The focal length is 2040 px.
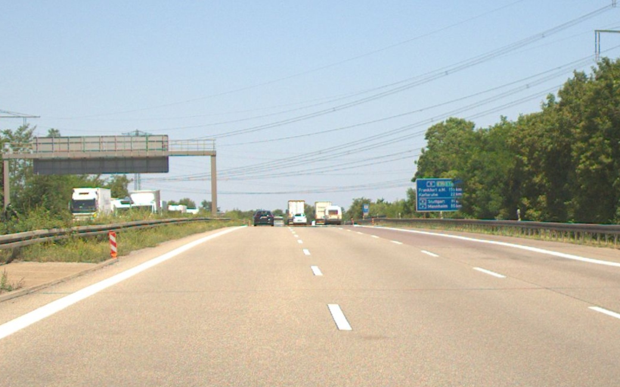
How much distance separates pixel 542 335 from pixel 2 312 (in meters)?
7.51

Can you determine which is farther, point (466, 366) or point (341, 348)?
point (341, 348)

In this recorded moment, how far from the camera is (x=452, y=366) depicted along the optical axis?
60.4ft

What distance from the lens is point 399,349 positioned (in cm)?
2047

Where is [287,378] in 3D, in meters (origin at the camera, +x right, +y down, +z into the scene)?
(-0.19, 1.54, 17.10)

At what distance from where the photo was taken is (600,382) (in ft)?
55.6

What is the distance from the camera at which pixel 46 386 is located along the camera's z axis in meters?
16.5

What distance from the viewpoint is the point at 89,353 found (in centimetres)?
1947

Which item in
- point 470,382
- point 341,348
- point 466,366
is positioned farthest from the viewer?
point 341,348

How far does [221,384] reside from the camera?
1657cm

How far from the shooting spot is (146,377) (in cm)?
1715

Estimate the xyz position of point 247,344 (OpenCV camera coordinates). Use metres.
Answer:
(-0.63, 1.52, 20.77)

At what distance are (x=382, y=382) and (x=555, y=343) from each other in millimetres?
5256

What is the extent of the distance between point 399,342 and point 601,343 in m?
2.12

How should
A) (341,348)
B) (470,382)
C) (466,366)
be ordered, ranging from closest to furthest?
(470,382), (466,366), (341,348)

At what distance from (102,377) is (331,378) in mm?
1921

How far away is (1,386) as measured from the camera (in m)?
16.4

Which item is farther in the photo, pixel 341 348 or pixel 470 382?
pixel 341 348

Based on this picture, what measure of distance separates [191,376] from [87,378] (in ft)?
2.86

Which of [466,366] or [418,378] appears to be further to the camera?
[466,366]

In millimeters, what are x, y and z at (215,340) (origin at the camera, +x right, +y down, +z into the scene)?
(-992, 1540, 21449)

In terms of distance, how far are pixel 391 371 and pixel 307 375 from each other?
92cm

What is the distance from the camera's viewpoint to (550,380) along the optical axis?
17.1m
